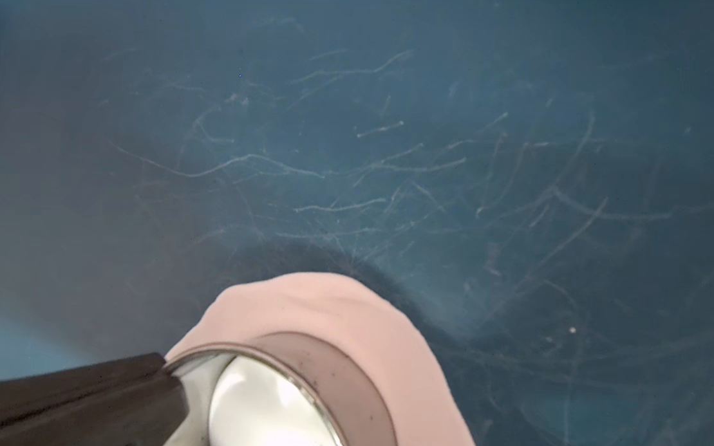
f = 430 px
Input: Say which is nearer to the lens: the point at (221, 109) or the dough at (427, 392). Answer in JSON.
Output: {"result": "dough at (427, 392)"}
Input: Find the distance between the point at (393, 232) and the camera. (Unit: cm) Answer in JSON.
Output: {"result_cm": 11.8}
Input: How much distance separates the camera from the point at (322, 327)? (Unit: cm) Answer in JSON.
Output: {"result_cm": 12.1}
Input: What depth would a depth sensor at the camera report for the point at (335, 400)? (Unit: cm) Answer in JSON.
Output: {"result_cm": 10.4}
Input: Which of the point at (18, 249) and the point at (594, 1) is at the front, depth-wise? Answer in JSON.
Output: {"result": "point at (594, 1)"}
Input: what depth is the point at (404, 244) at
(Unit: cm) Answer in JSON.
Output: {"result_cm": 11.7}
